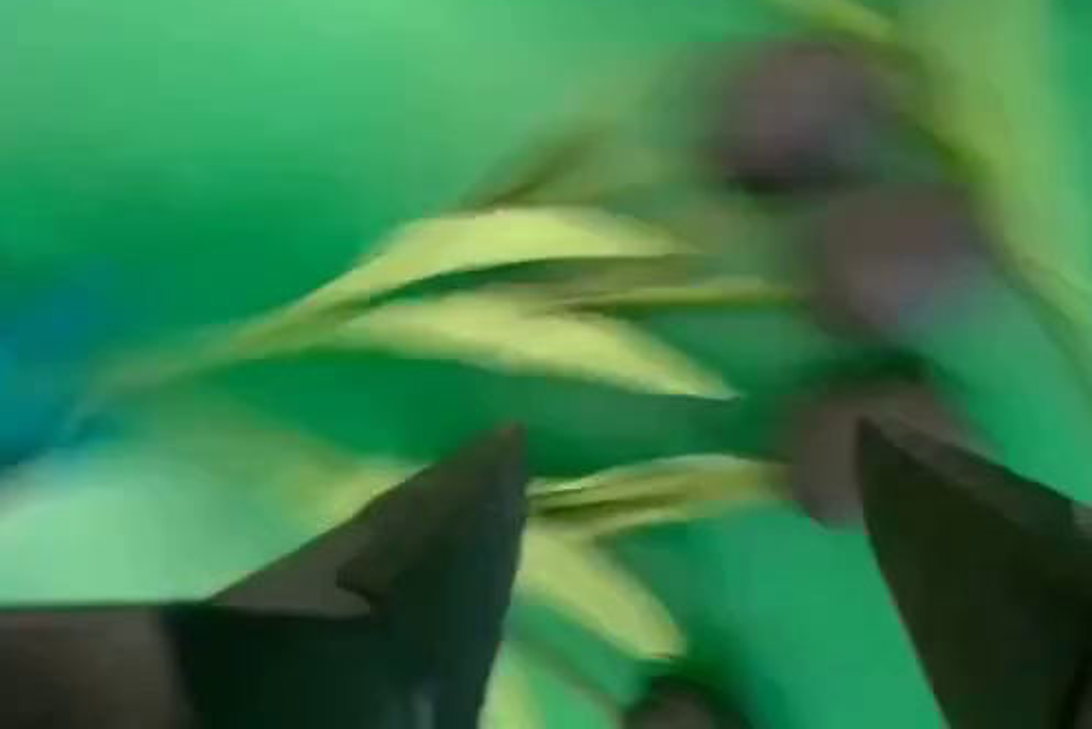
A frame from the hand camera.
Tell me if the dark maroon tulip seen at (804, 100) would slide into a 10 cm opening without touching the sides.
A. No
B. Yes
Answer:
B. Yes
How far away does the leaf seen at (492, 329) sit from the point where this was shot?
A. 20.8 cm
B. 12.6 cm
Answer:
A. 20.8 cm
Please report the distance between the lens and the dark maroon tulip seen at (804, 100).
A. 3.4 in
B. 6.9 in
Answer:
B. 6.9 in
